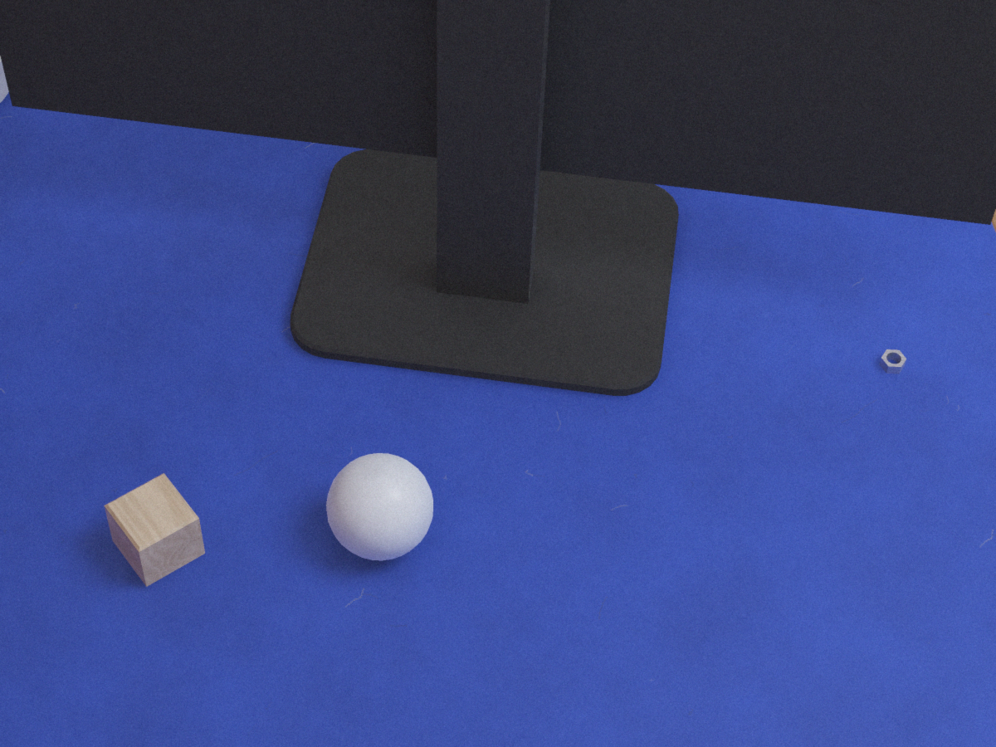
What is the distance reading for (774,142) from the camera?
101.8cm

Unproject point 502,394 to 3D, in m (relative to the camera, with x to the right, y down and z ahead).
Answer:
(0.003, 0.012, 1.079)

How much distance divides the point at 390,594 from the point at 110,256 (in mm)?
298

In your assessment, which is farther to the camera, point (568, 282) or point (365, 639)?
point (568, 282)

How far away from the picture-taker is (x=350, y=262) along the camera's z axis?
112.7cm

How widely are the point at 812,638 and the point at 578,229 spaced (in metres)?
0.30

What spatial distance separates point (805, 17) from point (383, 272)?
30.8cm

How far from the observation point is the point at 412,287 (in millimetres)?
1116

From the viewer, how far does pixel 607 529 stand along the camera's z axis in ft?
3.35

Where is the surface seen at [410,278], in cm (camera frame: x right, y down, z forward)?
(-5.2, -5.7, 112.0)

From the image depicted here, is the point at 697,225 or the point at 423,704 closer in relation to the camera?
the point at 423,704

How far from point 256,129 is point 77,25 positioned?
0.11 meters

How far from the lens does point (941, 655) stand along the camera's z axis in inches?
38.47

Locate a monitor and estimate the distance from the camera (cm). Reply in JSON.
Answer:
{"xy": [524, 112], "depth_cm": 99.1}

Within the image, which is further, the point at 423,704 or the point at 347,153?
the point at 347,153

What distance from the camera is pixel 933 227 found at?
1.17 meters

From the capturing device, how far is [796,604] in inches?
39.15

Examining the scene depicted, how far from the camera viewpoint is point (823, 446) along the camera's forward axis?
3.483 ft

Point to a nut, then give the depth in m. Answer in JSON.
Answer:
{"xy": [895, 357], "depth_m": 1.100}
